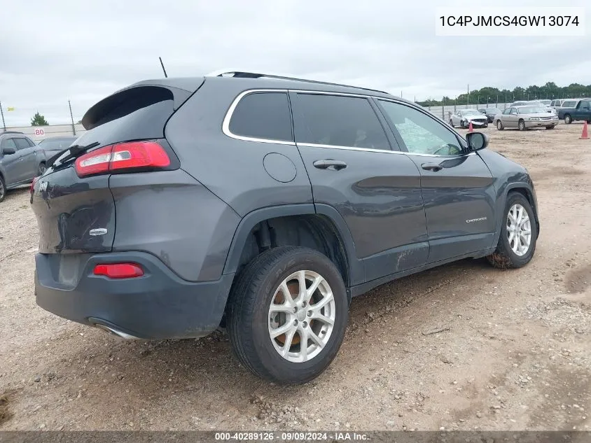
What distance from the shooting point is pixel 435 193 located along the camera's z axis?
3.71 m

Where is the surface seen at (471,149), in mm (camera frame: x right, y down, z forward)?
(1595, -653, 4345)

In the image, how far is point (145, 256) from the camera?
2.30 m

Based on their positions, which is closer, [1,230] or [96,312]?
[96,312]

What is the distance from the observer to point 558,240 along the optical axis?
5580 millimetres

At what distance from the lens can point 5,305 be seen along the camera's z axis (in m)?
4.55

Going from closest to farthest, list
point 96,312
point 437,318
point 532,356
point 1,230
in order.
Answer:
point 96,312
point 532,356
point 437,318
point 1,230

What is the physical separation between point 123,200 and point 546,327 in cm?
296

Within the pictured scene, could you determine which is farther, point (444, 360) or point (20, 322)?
point (20, 322)

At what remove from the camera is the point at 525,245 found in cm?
479

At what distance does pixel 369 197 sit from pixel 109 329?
1755 millimetres

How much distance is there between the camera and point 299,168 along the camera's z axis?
111 inches

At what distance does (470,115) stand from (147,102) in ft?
112

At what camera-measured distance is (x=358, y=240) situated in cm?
309

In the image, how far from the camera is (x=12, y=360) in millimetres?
3434

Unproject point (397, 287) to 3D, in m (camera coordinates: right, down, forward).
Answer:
(0.93, 0.60, 4.38)

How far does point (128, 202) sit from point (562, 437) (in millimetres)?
2364

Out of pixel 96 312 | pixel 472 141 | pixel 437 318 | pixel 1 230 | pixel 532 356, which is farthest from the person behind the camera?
pixel 1 230

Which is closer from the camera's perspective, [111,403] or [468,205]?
[111,403]

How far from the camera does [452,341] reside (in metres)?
3.27

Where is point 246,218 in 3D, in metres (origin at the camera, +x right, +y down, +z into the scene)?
(-0.26, -0.02, 2.54)

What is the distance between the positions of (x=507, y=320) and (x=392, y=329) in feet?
2.85

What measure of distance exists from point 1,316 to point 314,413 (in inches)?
127
